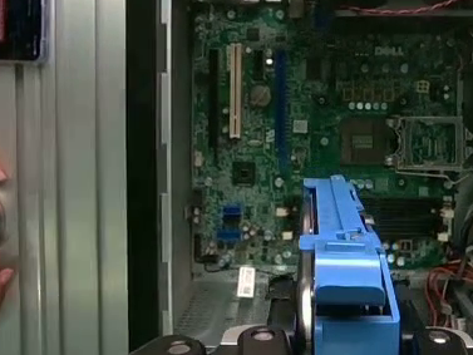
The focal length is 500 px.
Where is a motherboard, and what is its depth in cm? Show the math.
Location: (309, 93)
Opposite edges: (194, 136), (469, 138)
Size in pixels = sqrt((469 - 194)^2 + (138 - 136)^2) = 275 px
True size: about 24.7 cm
Distance = focal length * true size / size in pixels = 500 * 24.7 / 275 = 44.9 cm
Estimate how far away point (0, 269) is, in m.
0.482
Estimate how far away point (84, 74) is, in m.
0.480
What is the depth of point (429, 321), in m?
0.456
